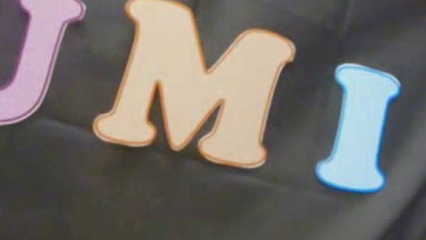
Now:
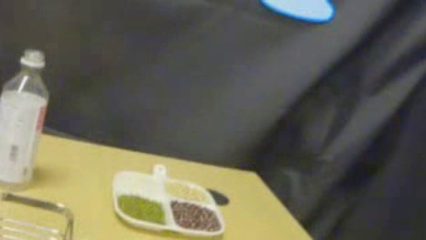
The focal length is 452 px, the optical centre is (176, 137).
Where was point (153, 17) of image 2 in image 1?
[218, 198]
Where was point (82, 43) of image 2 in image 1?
[150, 224]
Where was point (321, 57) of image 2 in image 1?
[374, 225]
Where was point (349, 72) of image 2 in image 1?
[397, 233]
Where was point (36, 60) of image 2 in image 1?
out of view
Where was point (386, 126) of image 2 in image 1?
out of view
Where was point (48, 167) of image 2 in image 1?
out of view
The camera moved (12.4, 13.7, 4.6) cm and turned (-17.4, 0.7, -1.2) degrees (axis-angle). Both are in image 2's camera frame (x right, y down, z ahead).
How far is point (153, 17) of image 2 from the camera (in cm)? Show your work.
Same point in image 1: (218, 198)
Lens distortion: too large to triangulate
Depth ≈ 86.3 cm
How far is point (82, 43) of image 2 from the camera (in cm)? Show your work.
Same point in image 1: (150, 224)
Lens distortion: too large to triangulate
Depth ≈ 85.4 cm
